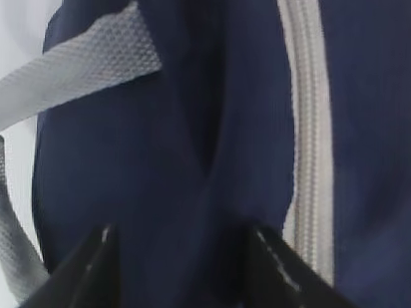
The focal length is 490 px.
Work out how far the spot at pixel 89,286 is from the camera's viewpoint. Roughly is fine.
9cm
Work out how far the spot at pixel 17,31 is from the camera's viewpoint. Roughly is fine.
32cm
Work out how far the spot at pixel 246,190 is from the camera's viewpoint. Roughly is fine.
12cm
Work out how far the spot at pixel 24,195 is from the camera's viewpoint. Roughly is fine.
32cm
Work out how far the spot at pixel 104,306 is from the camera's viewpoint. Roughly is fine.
10cm
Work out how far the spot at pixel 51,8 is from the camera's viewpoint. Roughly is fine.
33cm
